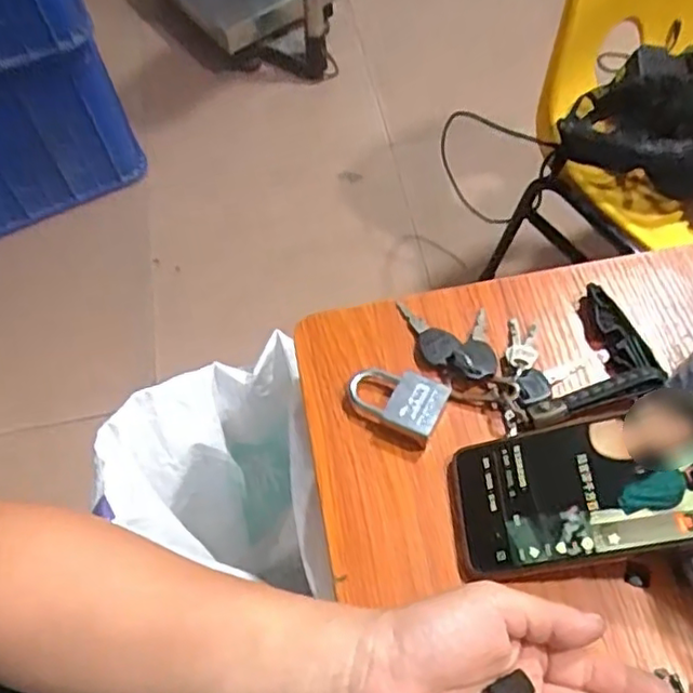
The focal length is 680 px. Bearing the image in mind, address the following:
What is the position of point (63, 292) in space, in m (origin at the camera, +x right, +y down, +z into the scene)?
(-0.542, -0.102, 1.317)

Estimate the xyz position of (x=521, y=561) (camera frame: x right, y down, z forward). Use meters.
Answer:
(0.095, 0.117, 0.360)

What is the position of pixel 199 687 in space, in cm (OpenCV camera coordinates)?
(-6.4, 14.7, 28.5)

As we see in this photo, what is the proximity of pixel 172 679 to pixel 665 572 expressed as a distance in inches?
10.71

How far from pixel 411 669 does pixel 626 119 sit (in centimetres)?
87.3

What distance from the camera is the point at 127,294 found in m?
1.34

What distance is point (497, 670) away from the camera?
282 millimetres

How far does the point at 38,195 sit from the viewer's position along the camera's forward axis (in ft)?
4.48

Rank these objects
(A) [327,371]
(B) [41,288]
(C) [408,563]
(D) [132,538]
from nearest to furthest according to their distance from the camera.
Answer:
(D) [132,538] → (C) [408,563] → (A) [327,371] → (B) [41,288]

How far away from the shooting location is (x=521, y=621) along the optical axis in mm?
284

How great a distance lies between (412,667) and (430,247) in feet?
3.64

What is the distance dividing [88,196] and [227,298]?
0.35 m

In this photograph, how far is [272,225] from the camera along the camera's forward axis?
1471mm

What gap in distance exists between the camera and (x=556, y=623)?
288mm

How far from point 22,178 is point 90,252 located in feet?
0.60

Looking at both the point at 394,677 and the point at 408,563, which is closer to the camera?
the point at 394,677

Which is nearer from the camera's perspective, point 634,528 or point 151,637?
point 151,637

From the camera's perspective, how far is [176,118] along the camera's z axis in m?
1.58

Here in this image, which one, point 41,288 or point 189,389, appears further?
point 41,288

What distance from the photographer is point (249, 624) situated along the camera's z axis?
28.9 centimetres

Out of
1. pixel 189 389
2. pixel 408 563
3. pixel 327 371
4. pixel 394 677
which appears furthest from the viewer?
pixel 189 389

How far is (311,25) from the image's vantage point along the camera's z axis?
5.060 ft

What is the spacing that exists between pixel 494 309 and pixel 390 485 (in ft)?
0.48
